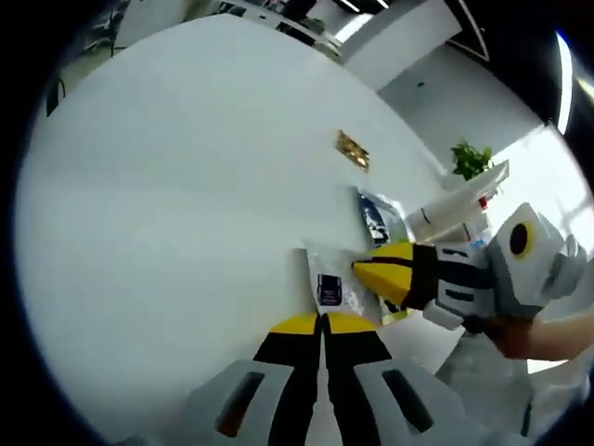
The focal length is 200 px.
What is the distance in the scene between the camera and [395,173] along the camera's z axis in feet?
1.15

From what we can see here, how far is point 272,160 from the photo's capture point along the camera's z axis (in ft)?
0.52

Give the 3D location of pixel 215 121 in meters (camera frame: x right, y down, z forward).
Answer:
(-0.087, -0.093, 0.136)

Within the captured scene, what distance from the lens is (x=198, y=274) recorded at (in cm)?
8.8

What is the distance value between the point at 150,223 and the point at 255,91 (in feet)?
0.66

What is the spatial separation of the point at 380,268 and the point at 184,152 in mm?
166

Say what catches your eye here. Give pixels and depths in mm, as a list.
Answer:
- white table (167, 186): 93 mm

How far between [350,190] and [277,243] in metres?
0.12

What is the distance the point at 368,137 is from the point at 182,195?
34.3 cm

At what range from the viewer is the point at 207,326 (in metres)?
0.08

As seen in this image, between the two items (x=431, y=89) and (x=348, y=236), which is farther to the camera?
(x=431, y=89)

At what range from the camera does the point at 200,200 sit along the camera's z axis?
0.10 m

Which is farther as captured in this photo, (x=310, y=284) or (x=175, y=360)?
(x=310, y=284)

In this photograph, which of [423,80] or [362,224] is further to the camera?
[423,80]

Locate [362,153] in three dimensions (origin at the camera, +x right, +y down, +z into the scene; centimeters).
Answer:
(7.2, -11.6, 28.4)

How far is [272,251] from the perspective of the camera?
0.12 metres

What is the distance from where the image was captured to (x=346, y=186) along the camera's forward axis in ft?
0.69

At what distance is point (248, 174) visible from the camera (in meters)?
0.14
